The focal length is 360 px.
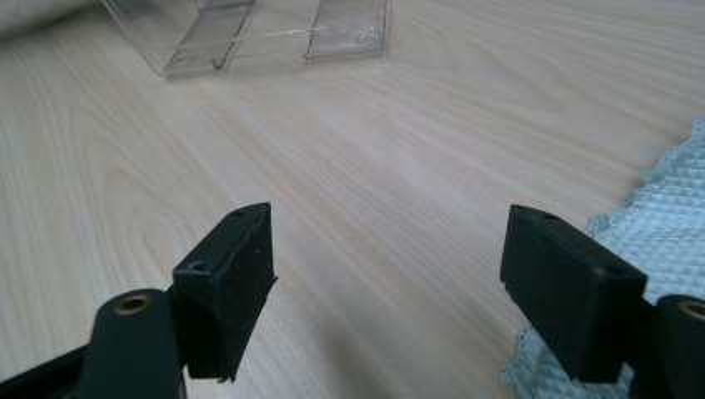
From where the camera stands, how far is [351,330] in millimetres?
120

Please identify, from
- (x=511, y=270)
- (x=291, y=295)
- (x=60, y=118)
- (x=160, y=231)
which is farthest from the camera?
(x=60, y=118)

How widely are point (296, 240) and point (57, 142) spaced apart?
173mm

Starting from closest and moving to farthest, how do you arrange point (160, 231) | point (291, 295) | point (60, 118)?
point (291, 295)
point (160, 231)
point (60, 118)

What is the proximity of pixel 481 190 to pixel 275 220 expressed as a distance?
85 millimetres

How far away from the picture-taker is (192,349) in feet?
0.224

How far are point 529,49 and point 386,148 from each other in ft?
0.323

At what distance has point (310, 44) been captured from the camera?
0.740 ft

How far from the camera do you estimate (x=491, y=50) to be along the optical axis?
0.629ft

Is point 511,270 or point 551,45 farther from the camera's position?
point 551,45

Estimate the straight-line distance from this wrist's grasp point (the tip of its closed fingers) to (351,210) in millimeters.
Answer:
36

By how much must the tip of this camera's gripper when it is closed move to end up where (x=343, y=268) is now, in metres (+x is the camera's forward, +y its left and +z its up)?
(0.021, 0.012, -0.017)

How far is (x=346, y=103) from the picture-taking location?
0.187 meters

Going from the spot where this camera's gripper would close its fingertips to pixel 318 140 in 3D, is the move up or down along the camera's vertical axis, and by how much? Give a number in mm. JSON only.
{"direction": "up", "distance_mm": 37}

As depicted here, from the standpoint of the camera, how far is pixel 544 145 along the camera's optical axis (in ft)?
0.491

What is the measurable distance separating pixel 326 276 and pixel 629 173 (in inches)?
4.74

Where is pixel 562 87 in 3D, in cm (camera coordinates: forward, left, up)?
(16.8, -9.9, 5.3)

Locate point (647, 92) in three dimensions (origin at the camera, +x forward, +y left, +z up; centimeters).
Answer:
(15.7, -13.0, 4.8)

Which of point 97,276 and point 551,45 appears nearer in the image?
point 97,276

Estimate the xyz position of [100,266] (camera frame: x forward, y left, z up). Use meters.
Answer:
(0.152, 0.106, -0.028)

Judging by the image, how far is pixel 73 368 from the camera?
60 millimetres

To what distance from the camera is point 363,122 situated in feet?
0.578

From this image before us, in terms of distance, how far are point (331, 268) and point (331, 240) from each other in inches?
0.47

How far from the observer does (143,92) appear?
226mm

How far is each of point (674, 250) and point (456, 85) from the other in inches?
4.58

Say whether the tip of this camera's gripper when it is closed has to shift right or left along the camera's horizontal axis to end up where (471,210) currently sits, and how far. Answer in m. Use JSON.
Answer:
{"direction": "right", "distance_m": 0.037}

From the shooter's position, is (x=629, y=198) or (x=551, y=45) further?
(x=551, y=45)
